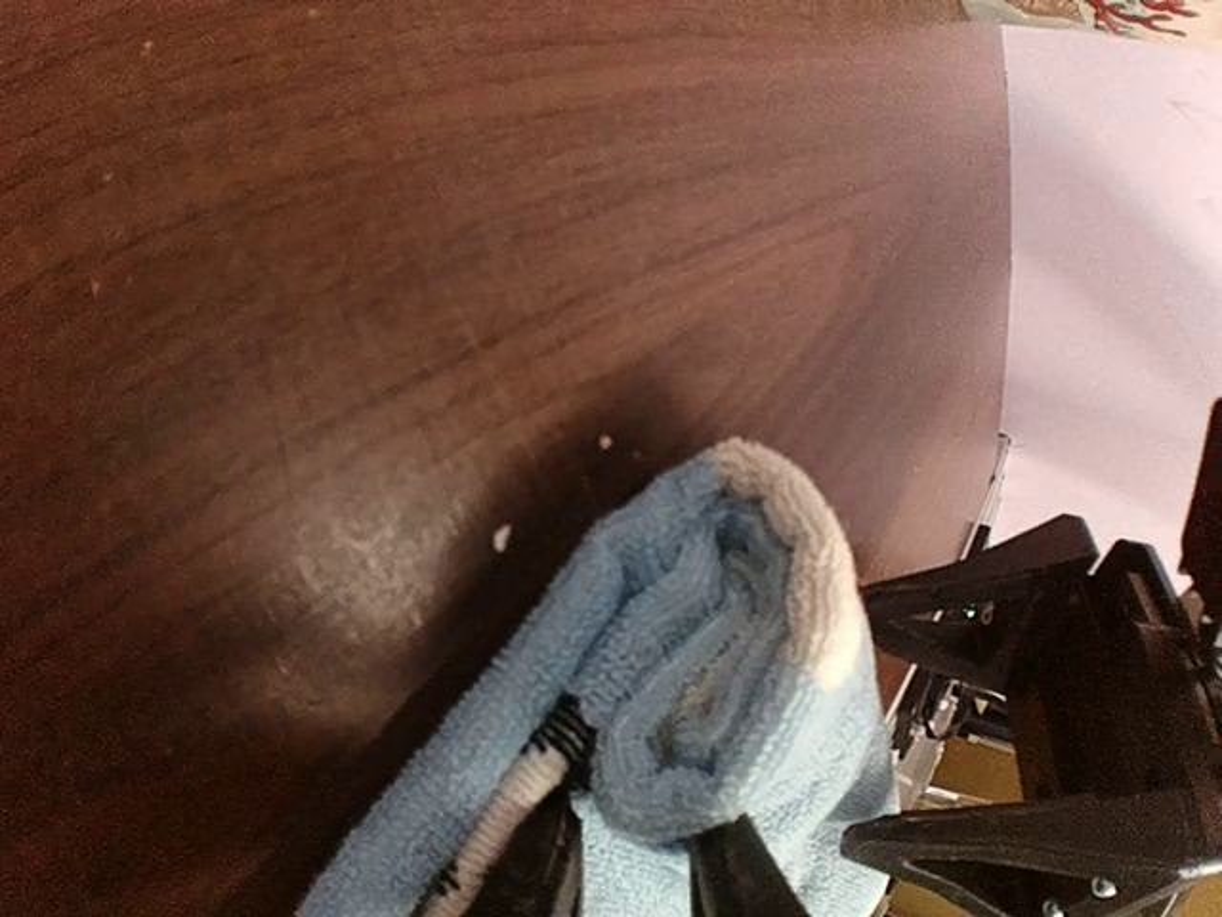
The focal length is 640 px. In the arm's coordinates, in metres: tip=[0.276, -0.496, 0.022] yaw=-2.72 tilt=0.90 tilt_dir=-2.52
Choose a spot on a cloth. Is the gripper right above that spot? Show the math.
Cloth: at (701, 629)
Spot straight below the gripper: (565, 770)
Gap right in the image ≈ 0.011 m
Gap up in the image ≈ 0.031 m
Image right, in the arm's axes = (cos(yaw), sin(yaw)) = (cos(-2.72), sin(-2.72)) = (-0.912, -0.409)
Image up, in the arm's axes = (-sin(yaw), cos(yaw)) = (0.409, -0.912)
Move = gap right × image right + gap up × image up = 0.011 × (-0.912, -0.409) + 0.031 × (0.409, -0.912) = (0.003, -0.033) m
Goal = tip + move = (0.276, -0.496) + (0.003, -0.033) = (0.279, -0.529) m
Length of the move = √(0.003² + (-0.033)²) = 0.033 m
Lined up (within 0.02 m)? 0.033 ≥ 0.02, so no
